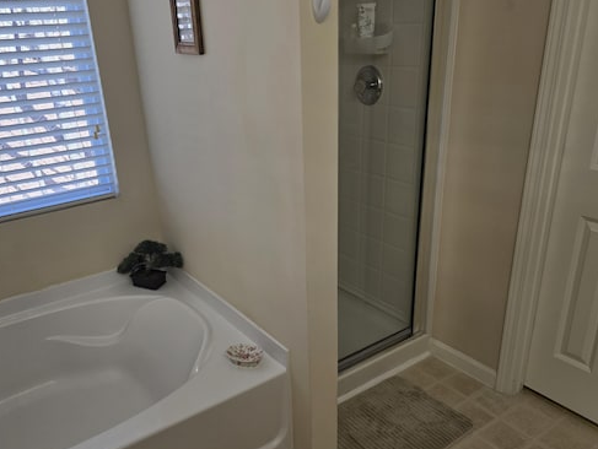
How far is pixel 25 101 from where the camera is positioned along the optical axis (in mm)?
2075

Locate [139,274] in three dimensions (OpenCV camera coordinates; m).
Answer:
(-0.71, 0.22, 2.40)

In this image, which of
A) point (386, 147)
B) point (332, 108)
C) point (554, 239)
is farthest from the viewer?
point (386, 147)

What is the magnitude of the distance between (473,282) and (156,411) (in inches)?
55.1

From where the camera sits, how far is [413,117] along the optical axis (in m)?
2.34

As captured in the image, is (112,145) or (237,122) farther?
(112,145)

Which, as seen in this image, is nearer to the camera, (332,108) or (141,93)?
(332,108)

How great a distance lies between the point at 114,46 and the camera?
7.34ft

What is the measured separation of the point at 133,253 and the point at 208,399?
3.31 ft

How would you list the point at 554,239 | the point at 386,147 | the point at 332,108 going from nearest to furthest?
the point at 332,108
the point at 554,239
the point at 386,147

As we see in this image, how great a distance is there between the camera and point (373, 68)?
235cm

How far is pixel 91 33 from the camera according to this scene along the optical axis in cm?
217

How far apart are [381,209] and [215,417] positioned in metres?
1.28

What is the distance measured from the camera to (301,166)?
1477 mm

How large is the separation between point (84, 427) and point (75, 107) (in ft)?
4.17

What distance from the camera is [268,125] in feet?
5.14

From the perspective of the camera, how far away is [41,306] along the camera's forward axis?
2.27m

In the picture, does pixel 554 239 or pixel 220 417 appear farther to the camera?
pixel 554 239

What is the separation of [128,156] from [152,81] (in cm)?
37

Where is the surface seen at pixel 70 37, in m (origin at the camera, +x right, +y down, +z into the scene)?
(-0.89, -0.73, 2.13)

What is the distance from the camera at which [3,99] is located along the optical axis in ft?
6.64

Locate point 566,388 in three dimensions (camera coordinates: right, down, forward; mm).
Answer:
(1052, 647, 2205)

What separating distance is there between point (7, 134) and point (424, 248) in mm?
1766
